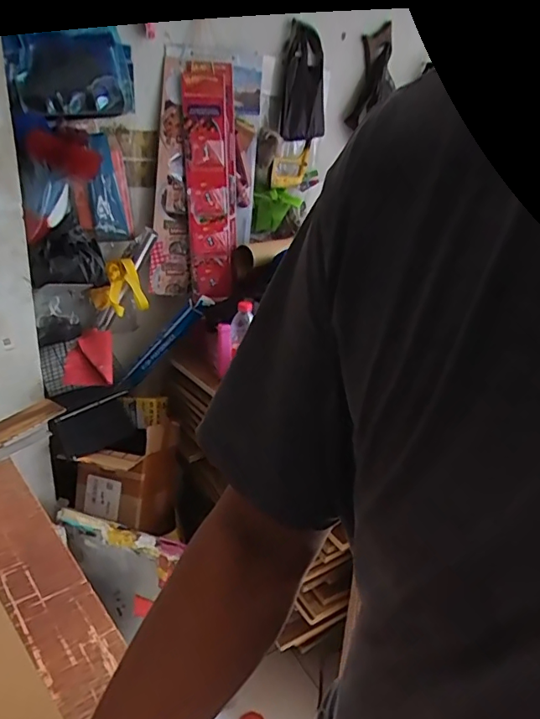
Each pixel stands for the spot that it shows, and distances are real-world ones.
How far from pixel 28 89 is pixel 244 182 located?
550 mm

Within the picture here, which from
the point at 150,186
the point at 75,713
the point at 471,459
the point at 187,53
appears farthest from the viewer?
the point at 150,186

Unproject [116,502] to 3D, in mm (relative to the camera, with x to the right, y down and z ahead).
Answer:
(-396, 370, 1355)

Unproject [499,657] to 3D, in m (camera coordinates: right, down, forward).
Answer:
(0.092, 0.120, 0.211)

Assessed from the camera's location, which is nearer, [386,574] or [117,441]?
[386,574]

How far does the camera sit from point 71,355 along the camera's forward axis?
1.25 metres

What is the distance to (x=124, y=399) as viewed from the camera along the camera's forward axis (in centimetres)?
134.9

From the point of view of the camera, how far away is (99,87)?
1146 mm

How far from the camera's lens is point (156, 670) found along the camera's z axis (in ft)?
1.17

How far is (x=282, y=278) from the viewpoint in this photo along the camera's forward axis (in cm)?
35.1

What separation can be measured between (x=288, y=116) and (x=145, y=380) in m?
0.83

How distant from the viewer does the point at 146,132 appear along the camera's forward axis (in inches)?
50.65

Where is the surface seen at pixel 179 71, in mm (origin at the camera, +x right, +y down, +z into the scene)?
(-209, -668, 1216)

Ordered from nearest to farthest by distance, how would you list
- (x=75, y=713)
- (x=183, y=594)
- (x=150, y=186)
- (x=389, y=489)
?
(x=389, y=489) < (x=183, y=594) < (x=75, y=713) < (x=150, y=186)

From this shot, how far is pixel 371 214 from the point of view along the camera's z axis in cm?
25.5

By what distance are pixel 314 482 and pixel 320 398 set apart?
0.09m

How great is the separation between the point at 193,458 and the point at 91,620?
828mm

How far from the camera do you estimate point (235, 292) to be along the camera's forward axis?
56.82 inches

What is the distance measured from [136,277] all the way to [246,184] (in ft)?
1.27

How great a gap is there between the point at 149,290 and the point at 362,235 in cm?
119.5

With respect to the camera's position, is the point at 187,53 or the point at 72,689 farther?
the point at 187,53

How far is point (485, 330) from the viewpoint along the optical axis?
0.21 metres

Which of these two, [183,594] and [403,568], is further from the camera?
[183,594]
